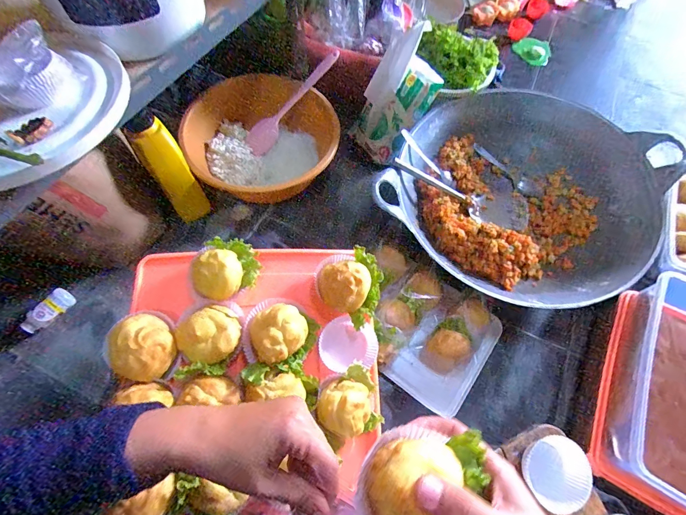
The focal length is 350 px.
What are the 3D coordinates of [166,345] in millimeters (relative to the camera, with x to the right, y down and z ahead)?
(-188, 94, 380)

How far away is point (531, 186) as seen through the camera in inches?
27.85

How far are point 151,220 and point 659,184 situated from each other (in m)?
0.887

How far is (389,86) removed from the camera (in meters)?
0.616

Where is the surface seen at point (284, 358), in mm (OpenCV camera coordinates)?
(-65, 113, 396)

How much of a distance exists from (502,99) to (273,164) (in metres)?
0.487

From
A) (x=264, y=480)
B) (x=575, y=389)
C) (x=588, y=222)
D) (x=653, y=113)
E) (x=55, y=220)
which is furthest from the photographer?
(x=653, y=113)

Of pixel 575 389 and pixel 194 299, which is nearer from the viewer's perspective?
pixel 194 299

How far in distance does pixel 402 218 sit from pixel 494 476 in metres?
0.391

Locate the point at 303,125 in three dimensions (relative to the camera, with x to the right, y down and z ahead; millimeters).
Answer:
(-84, -277, 744)

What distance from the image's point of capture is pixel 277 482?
0.820 feet

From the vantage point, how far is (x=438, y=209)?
63.4cm

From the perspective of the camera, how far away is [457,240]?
61.0 cm

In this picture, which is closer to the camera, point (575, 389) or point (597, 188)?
point (575, 389)

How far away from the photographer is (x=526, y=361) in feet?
1.982

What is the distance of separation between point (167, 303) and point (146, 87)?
0.274 meters

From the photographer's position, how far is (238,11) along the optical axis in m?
0.534

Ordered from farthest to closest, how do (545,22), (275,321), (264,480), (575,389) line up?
1. (545,22)
2. (575,389)
3. (275,321)
4. (264,480)

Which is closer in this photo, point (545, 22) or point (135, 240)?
point (135, 240)

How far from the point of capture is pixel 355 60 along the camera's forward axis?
2.277ft

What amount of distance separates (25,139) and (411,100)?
55.0 cm

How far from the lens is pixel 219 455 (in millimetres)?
247

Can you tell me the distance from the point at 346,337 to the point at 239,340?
5.39 inches
